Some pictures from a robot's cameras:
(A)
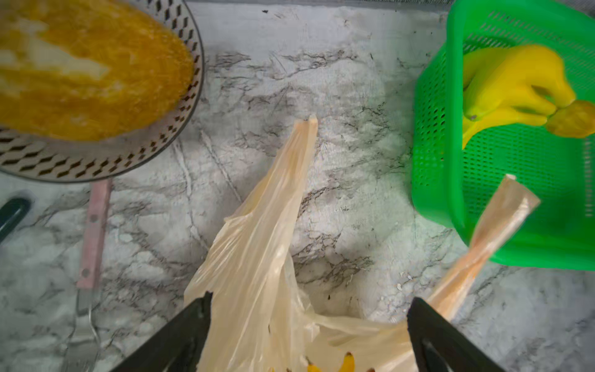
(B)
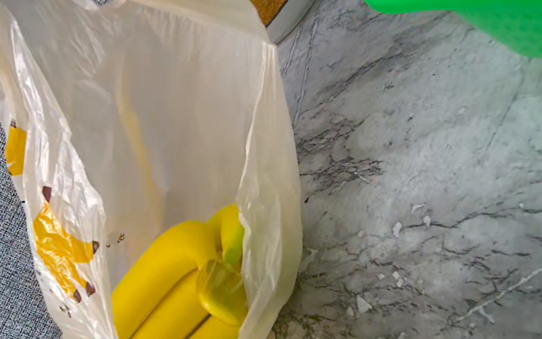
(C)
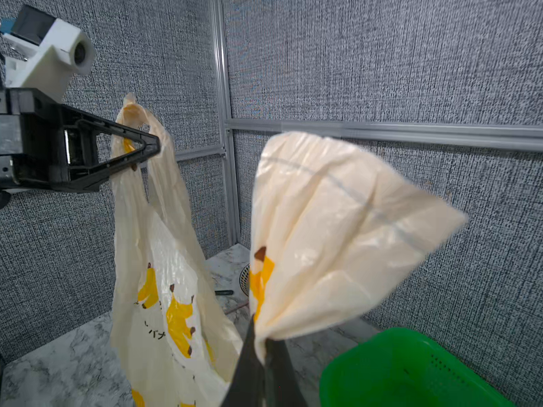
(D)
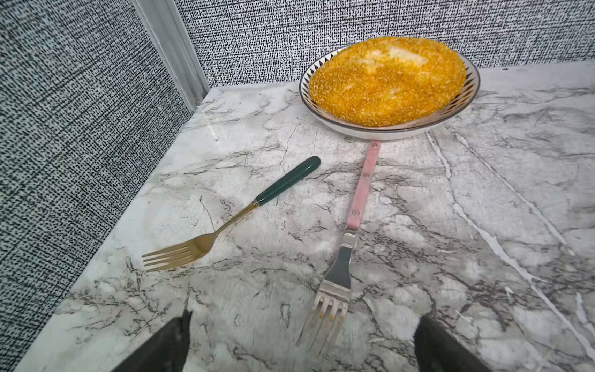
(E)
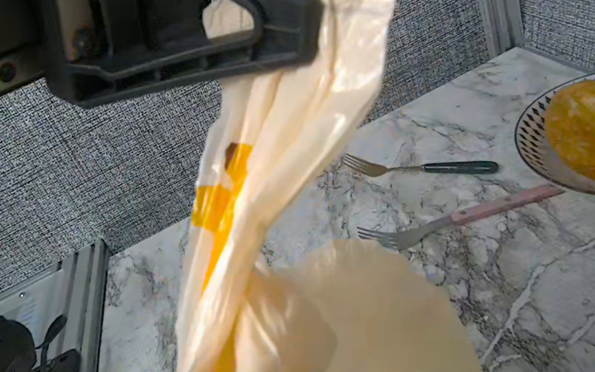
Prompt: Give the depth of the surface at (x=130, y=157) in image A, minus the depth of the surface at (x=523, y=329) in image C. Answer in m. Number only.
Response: -0.217

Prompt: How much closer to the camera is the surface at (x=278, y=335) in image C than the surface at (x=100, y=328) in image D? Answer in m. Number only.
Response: 0.113

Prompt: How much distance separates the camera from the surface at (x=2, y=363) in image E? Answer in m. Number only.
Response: 0.459

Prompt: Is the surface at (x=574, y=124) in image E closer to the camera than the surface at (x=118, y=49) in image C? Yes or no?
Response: yes

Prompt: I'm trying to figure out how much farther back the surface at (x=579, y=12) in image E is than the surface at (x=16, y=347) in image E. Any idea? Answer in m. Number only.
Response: 0.215

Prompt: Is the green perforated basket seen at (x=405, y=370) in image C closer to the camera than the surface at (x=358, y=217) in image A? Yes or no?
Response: no

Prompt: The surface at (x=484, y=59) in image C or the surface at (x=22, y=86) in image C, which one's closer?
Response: surface at (x=22, y=86) in image C

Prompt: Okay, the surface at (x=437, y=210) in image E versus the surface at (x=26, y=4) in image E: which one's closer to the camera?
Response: surface at (x=26, y=4) in image E

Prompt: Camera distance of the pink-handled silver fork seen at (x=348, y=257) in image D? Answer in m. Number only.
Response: 0.188

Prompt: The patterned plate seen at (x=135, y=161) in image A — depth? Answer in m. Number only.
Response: 0.177

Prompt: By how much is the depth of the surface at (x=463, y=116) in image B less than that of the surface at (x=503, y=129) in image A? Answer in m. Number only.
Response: 0.042

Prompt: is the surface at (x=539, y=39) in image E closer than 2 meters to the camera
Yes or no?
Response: yes

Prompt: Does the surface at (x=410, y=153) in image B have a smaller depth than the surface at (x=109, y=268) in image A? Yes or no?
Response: no

